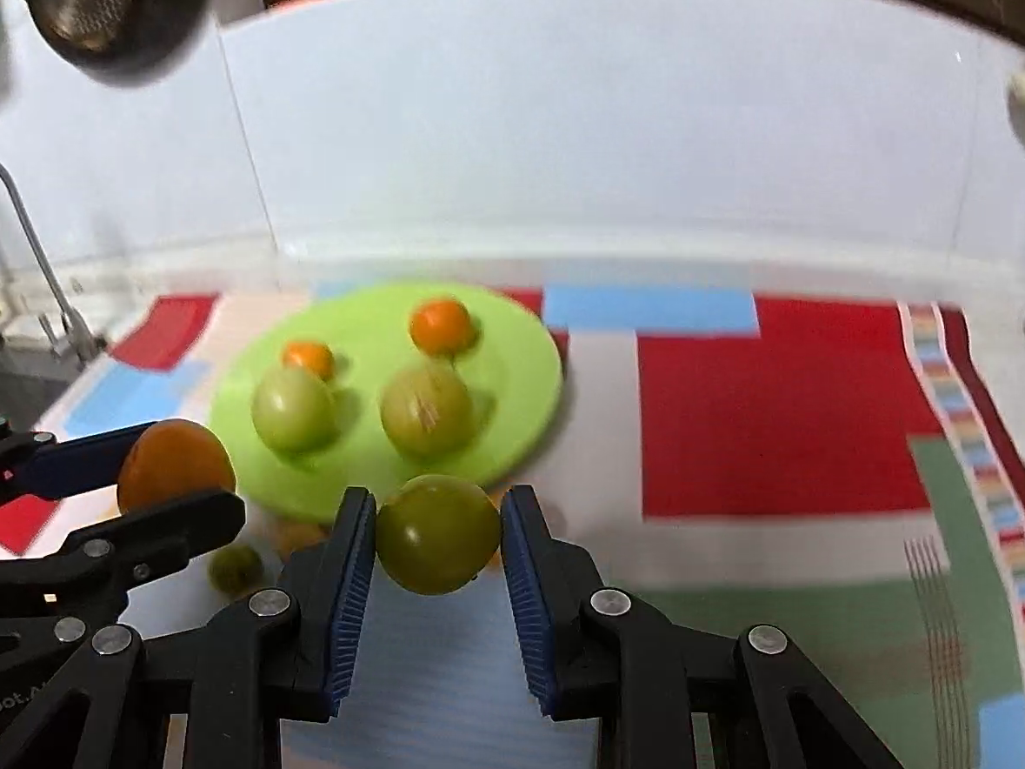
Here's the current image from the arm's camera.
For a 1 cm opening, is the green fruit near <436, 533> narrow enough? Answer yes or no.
No.
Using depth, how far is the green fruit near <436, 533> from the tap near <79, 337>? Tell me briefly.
Somewhere around 51.2 cm.
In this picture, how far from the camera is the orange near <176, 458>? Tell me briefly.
Close to 14.1 cm.
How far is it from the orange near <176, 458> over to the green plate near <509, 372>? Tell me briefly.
Around 22.0 cm, point to point.
